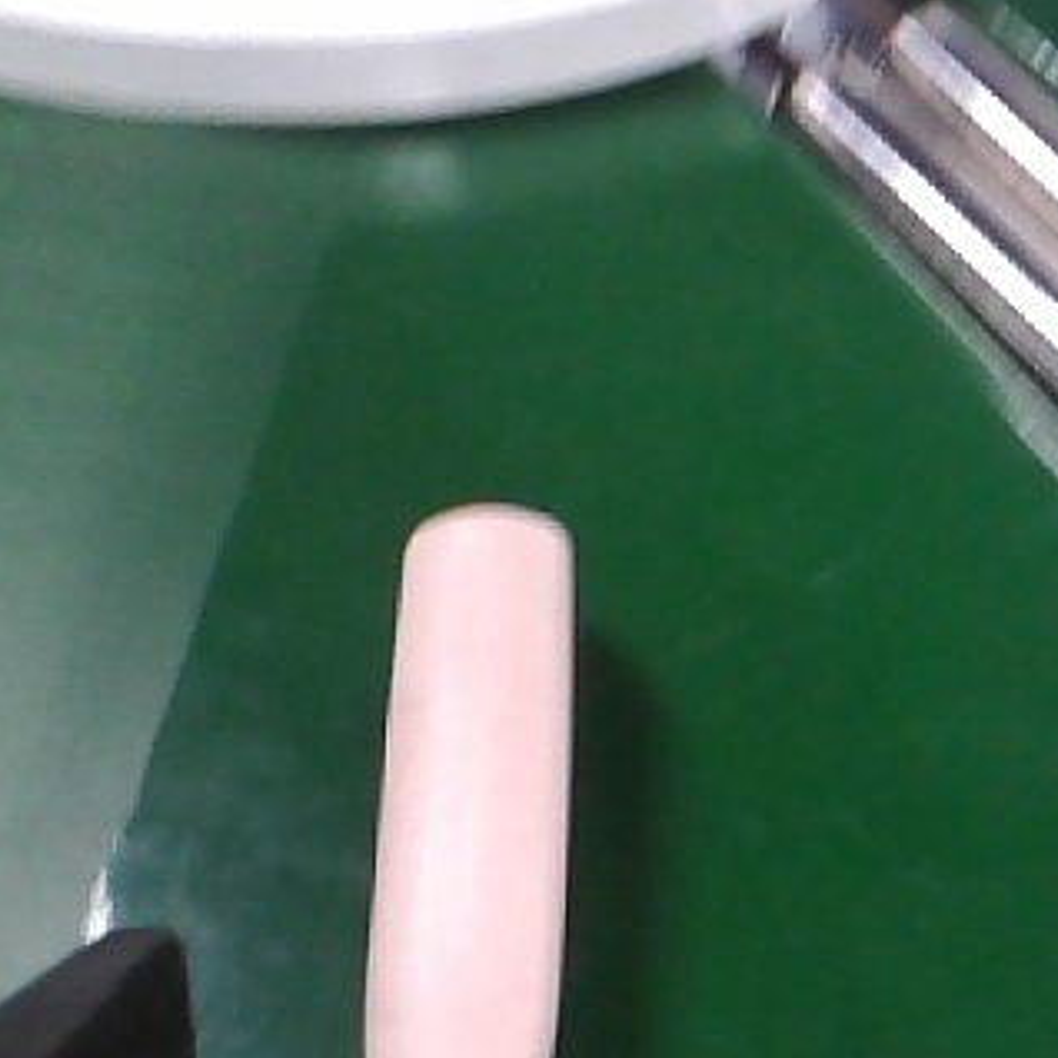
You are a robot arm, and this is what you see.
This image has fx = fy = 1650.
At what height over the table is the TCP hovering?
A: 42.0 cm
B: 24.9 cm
B
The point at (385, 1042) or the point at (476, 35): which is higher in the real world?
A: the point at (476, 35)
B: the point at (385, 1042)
B
